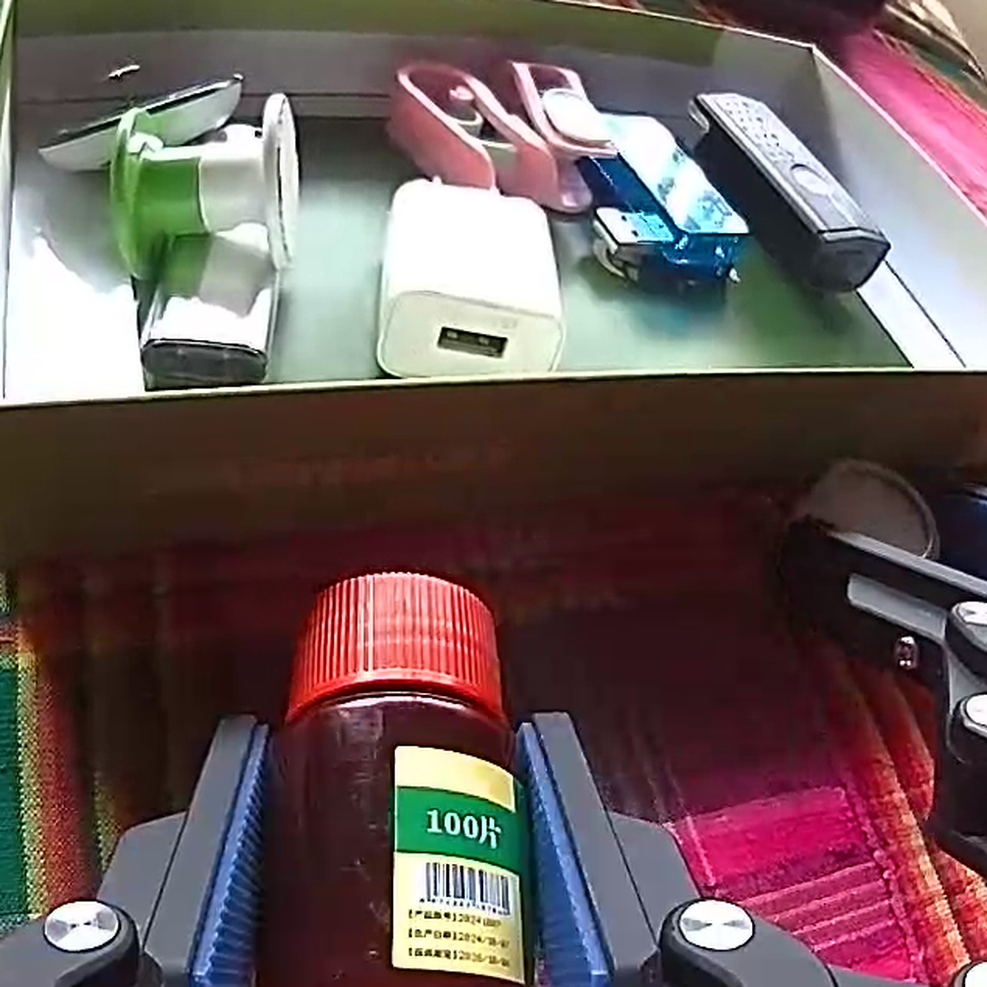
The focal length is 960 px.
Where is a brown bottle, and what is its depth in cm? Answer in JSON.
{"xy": [392, 875], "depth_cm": 9.2}
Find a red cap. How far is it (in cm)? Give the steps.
Position in the image: (384, 630)
Endpoints: (299, 643), (495, 645)
Size in pixels = √((495 − 299)² + (645 − 643)²) = 196 px
True size ≈ 2.4 cm
Depth = focal length × true size ÷ size in pixels = 960 × 2.4 ÷ 196 = 11.8 cm
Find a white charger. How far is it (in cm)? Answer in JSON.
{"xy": [470, 279], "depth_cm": 16.8}
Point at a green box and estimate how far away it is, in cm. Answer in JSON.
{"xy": [911, 404], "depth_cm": 16.7}
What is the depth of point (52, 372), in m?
0.164
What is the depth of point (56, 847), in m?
0.115
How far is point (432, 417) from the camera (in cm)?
13.4
